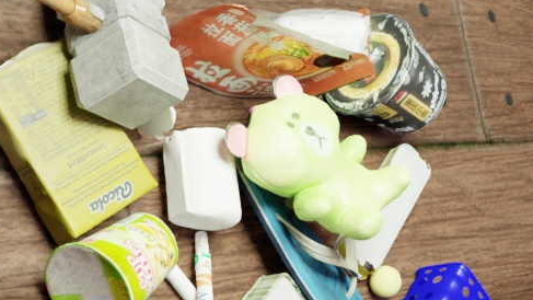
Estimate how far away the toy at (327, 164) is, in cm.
110.4
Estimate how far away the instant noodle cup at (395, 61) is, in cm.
128.3
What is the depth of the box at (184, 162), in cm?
106.4
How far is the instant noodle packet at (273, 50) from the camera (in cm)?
110.2
